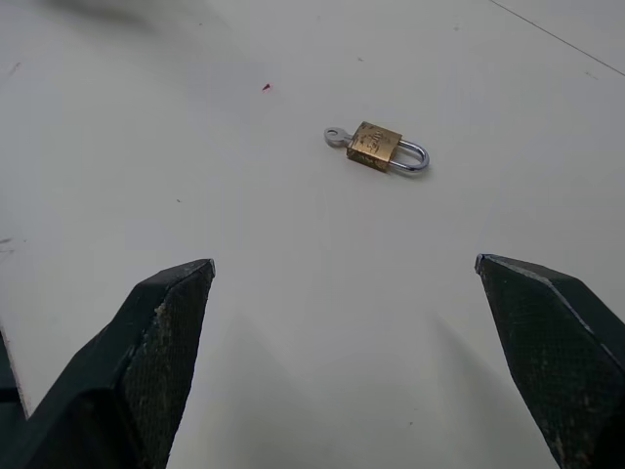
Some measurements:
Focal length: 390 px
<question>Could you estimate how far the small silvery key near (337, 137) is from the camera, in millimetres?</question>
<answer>215</answer>
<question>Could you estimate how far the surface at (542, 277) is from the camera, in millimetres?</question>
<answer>75</answer>
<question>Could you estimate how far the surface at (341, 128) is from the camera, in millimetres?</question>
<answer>219</answer>
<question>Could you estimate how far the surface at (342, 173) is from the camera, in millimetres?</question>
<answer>204</answer>
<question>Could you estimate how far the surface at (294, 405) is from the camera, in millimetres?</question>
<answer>123</answer>
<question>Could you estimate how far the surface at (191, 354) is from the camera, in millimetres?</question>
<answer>84</answer>
